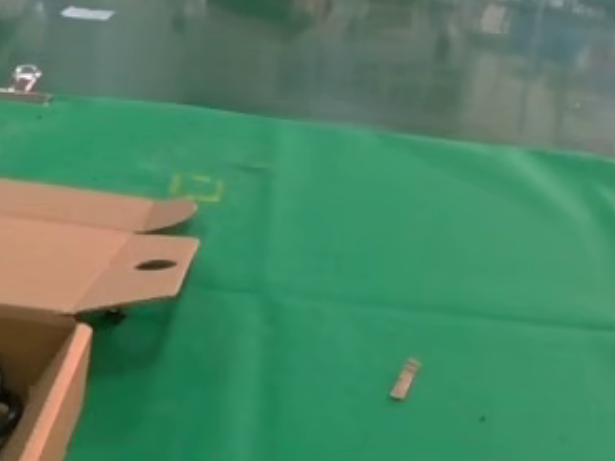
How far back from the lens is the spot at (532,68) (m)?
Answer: 3.399 metres
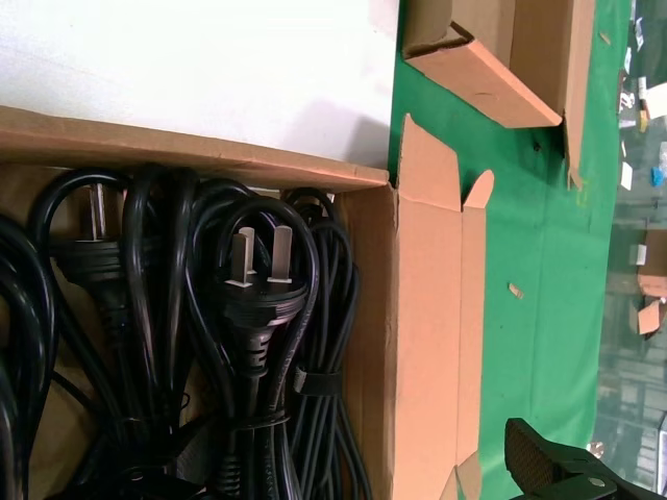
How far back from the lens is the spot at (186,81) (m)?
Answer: 0.179 metres
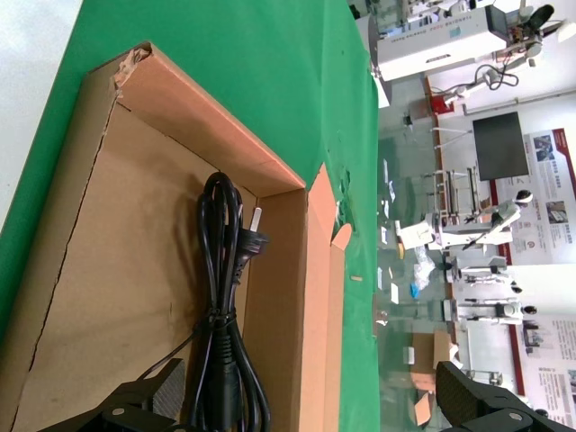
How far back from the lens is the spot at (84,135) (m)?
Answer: 0.165 metres
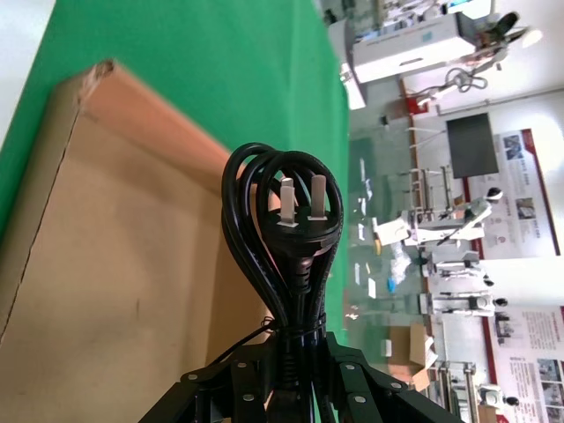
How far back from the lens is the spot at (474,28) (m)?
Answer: 2.641 metres
